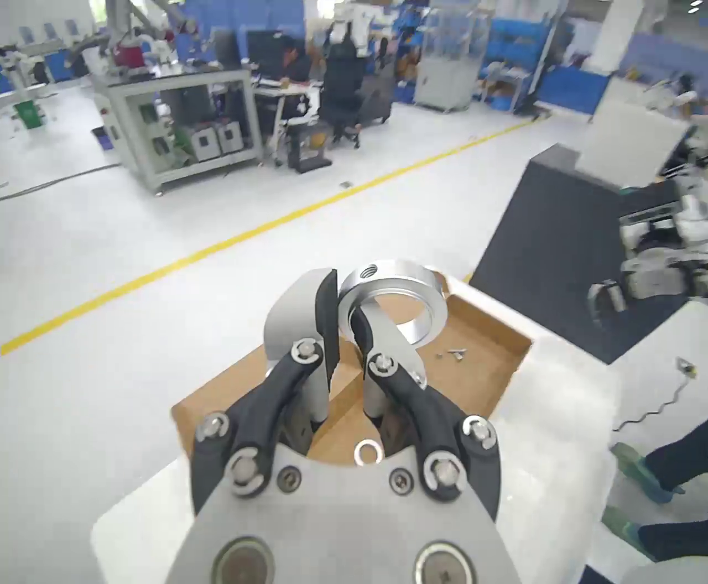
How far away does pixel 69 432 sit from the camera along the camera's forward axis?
108.6 cm

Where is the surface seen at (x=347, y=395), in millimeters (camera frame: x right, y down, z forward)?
(4, 198, 526)

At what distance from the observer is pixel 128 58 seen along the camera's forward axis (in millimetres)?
2008

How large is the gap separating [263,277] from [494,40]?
6.637 meters

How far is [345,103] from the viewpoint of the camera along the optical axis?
342.3cm

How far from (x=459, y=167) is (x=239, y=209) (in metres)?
2.649

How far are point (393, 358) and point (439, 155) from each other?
13.406ft

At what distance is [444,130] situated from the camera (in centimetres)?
424.1

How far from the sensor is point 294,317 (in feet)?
0.304

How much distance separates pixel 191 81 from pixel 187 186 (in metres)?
0.938

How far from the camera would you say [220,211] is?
2.366m

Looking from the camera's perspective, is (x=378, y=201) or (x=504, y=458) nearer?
(x=504, y=458)

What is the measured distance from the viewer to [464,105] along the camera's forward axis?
5.264 meters

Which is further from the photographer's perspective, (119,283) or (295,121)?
(295,121)

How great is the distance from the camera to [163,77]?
6.849ft

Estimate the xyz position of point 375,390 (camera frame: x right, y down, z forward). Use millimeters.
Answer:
(10, 30, 84)

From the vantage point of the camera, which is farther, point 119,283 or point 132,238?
point 132,238
